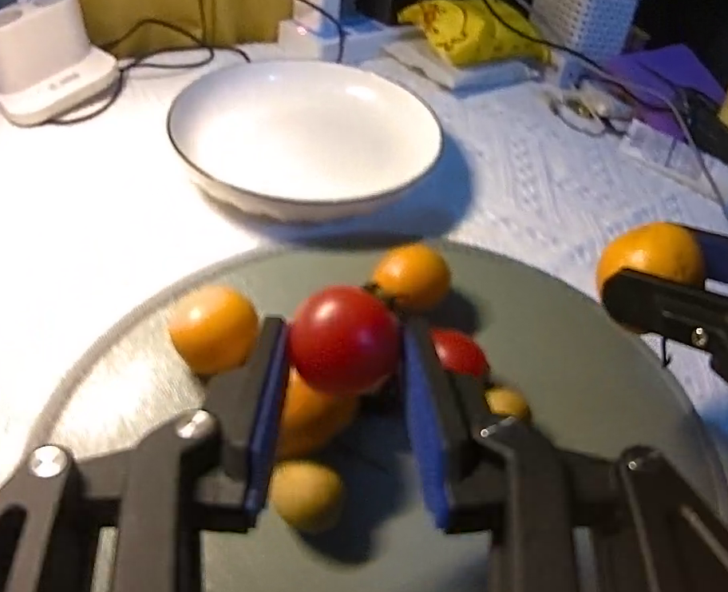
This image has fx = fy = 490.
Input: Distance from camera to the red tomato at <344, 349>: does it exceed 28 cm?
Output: No.
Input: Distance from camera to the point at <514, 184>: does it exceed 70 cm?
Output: No.
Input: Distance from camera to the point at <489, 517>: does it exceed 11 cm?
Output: No.
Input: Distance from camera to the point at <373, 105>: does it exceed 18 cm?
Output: Yes.
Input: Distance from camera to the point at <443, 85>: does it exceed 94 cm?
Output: No.
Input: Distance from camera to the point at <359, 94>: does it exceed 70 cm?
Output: No.
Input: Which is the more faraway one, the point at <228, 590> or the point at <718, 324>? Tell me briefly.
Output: The farther one is the point at <228, 590>.
